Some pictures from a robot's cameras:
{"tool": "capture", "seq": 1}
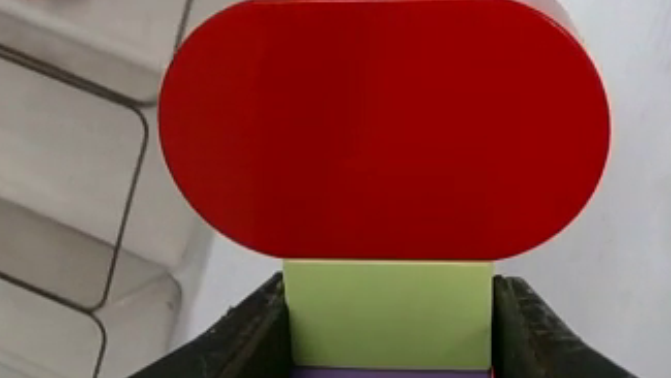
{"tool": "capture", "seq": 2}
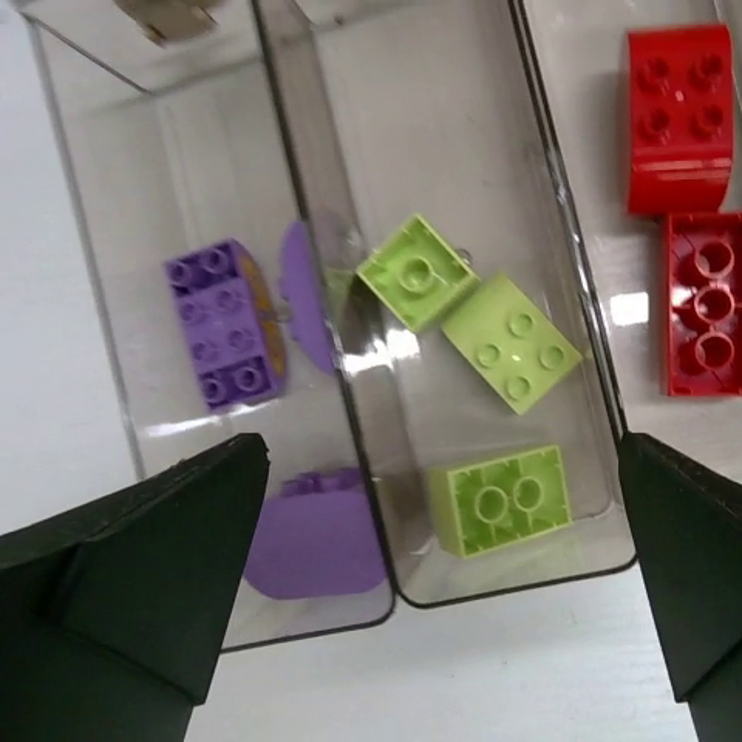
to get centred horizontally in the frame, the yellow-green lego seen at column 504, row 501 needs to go left.
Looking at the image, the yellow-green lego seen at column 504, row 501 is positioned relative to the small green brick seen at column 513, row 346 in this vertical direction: down.
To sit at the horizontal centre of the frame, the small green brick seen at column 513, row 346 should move left.
